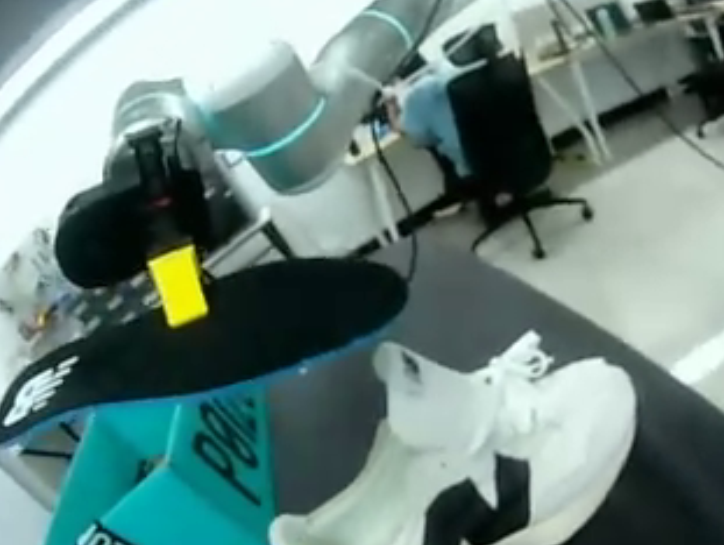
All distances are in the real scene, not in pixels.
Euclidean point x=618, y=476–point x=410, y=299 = 47.7 cm
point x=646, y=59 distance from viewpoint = 331.3 cm
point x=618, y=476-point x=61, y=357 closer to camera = point x=61, y=357
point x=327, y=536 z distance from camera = 30.8 cm
